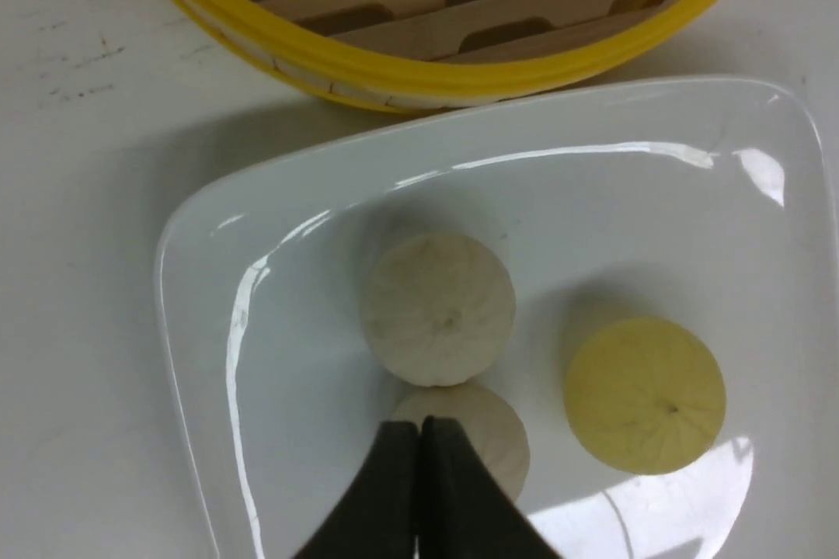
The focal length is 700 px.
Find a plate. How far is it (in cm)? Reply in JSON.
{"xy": [637, 189], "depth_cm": 25.2}
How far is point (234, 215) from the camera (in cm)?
23.1
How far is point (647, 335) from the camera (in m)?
0.234
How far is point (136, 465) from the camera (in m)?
0.259
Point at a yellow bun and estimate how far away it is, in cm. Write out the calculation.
Position in the image: (644, 389)
Edge pixels: (565, 395), (725, 395)
Apparent span = 725 - 565 = 160 px
Real span ≈ 5.1 cm
Depth = focal length * real span / apparent span = 700 * 5.1 / 160 = 22.3 cm
